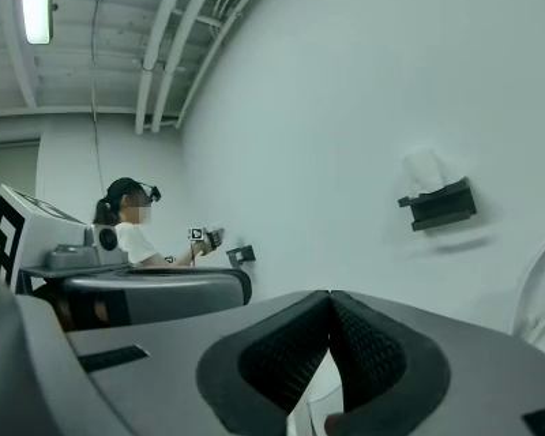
* **camera depth of the spot at (319, 142):** 28.3 inches
* **camera depth of the spot at (258, 64):** 37.5 inches
* **camera depth of the paper seen at (425, 169):** 14.5 inches
* **camera depth of the spot at (403, 255):** 21.1 inches
* **camera depth of the spot at (478, 304):** 14.4 inches
* **camera depth of the spot at (225, 87):** 50.3 inches
* **camera range gap the spot at (357, 266) over the spot at (399, 299):** 4.6 inches
